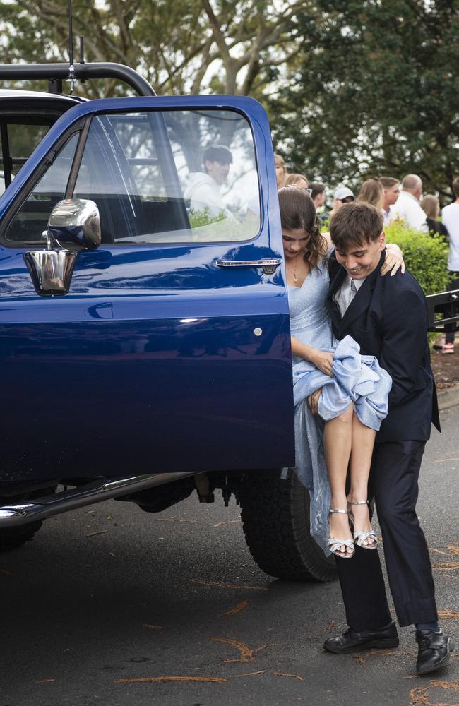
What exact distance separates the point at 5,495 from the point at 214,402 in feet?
2.78

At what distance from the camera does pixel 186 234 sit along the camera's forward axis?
3607 mm

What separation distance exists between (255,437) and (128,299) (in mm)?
668

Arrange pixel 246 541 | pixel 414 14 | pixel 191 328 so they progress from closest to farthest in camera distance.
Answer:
pixel 191 328, pixel 246 541, pixel 414 14

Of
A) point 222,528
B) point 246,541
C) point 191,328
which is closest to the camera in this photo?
point 191,328

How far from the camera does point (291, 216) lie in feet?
12.2

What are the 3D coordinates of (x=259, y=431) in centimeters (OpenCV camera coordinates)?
(11, 28, 353)

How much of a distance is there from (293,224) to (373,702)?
174 centimetres

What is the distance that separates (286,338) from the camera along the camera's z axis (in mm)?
3482

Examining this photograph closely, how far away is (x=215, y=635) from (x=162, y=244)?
1.67 metres

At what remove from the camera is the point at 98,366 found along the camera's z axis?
3396 mm

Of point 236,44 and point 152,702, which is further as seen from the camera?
point 236,44

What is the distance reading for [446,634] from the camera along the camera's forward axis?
3961mm

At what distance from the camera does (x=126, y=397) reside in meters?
3.42

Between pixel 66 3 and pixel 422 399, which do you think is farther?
pixel 66 3

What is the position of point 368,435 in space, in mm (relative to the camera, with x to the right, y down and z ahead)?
(507, 299, 3590)

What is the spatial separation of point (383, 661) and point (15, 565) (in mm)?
2204

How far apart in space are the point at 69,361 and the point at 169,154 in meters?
0.90

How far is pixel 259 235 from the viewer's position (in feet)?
11.8

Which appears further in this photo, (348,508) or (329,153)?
(329,153)

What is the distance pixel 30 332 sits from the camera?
11.1 ft

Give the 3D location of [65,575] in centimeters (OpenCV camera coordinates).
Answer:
(-83, 112, 497)

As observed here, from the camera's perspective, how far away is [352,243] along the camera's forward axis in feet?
11.9
